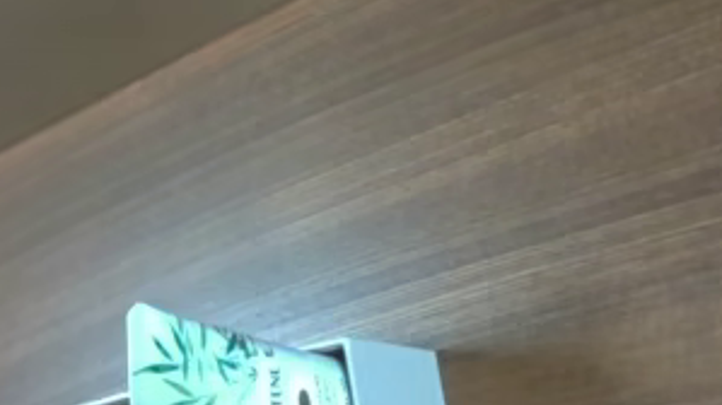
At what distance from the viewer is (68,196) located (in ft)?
2.117

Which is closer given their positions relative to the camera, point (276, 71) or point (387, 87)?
point (387, 87)

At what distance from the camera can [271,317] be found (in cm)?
52.0

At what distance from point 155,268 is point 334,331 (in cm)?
16.2

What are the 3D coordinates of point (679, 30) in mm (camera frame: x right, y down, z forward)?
(178, -97, 429)

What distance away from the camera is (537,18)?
18.67 inches

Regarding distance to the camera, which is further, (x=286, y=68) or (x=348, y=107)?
(x=286, y=68)

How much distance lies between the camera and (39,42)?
57.6 centimetres

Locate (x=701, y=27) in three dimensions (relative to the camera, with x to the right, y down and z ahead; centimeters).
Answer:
(18.8, -9.7, 42.3)

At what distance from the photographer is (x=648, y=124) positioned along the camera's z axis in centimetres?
42.5

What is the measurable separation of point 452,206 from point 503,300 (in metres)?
0.066

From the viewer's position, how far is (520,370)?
43.0 centimetres

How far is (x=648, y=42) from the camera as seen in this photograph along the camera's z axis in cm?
43.6

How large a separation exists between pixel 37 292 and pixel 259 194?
0.725 ft

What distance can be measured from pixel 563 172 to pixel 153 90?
34.0 centimetres

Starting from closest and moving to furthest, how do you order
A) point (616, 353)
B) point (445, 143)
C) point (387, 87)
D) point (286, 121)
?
1. point (616, 353)
2. point (445, 143)
3. point (387, 87)
4. point (286, 121)

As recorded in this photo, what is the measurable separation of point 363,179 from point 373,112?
0.150 ft

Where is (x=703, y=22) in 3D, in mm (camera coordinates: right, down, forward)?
(189, -99, 423)

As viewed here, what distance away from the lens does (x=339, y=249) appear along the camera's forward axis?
506 millimetres

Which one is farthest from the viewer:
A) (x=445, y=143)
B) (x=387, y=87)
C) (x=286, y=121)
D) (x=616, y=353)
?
(x=286, y=121)

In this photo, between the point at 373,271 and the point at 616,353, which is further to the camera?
the point at 373,271

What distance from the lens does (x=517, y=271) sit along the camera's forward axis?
0.443m

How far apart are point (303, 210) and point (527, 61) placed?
0.576ft
